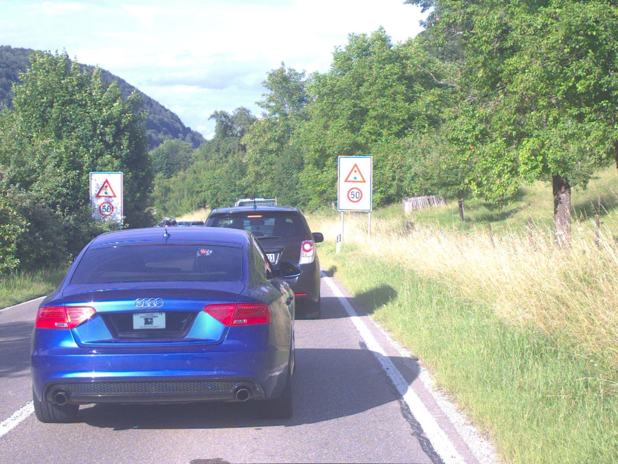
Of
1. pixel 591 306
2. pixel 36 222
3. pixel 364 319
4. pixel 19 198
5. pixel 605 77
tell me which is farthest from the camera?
pixel 19 198

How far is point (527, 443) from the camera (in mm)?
8196

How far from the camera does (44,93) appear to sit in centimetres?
5642

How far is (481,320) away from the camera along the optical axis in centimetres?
1547

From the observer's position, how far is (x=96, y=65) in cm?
5788

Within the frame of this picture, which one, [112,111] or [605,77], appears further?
[112,111]

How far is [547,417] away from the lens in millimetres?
8954

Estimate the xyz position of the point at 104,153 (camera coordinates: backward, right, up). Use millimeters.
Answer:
(-56041, -8649, 3283)

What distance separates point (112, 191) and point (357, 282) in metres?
25.5

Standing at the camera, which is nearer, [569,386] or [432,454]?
[432,454]

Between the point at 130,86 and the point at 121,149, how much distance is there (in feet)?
9.41

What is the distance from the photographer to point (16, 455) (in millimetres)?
8425

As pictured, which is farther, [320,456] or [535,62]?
[535,62]

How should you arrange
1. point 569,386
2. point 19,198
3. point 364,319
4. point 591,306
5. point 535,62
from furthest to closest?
point 19,198, point 535,62, point 364,319, point 591,306, point 569,386

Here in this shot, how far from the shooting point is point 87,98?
5644cm

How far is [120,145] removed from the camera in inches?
2246

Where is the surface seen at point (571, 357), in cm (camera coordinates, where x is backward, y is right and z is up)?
(-1148, 228, -108)

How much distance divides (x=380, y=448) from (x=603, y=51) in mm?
12922

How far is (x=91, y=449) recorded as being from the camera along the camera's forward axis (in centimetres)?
853

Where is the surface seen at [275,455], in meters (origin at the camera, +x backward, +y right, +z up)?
(-8.34, -0.21, -1.40)

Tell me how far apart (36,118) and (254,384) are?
162ft

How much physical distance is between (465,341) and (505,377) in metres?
2.42

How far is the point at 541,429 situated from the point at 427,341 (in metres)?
5.71
